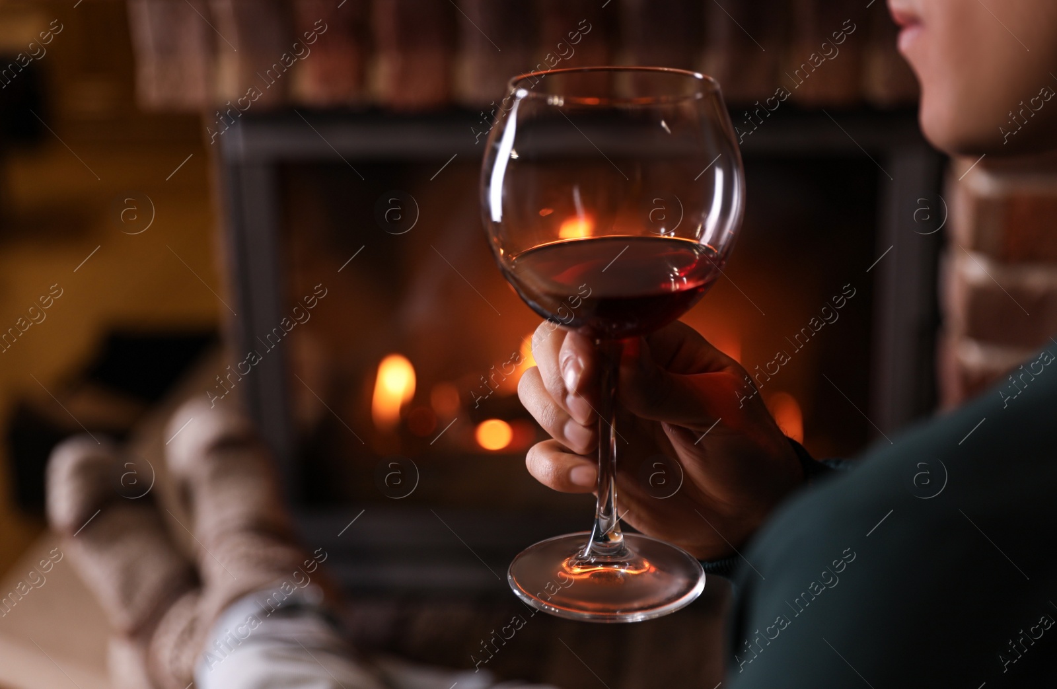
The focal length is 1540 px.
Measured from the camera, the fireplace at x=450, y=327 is 61 inches away.
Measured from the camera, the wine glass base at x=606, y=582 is 23 inches away.
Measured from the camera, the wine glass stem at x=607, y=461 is 23 inches away.
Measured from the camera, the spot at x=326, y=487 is 64 inches away.
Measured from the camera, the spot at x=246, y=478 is 56 inches away.
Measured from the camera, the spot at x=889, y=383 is 56 inches away.
